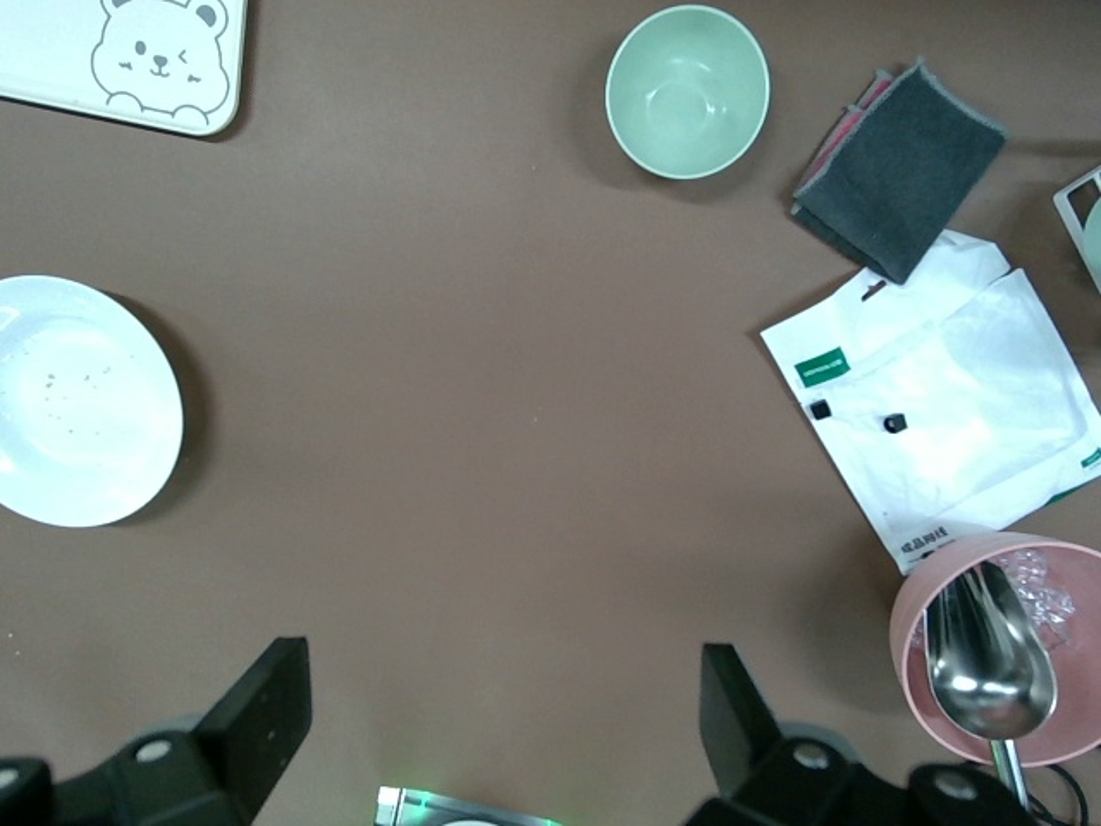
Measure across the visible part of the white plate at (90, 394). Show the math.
Physical size ≈ 21.0 cm
Opposite edges: (91, 289), (91, 525)
Apparent size = 525 − 289 = 236 px
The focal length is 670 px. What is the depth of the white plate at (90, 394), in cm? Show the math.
Depth = focal length × physical size ÷ apparent size = 670 × 21.0 ÷ 236 = 59.6 cm
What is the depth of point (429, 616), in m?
0.64
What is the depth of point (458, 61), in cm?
53.8
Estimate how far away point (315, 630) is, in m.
0.64
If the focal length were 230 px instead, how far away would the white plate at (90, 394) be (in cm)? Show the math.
Depth = focal length × physical size ÷ apparent size = 230 × 21.0 ÷ 236 = 20.5 cm
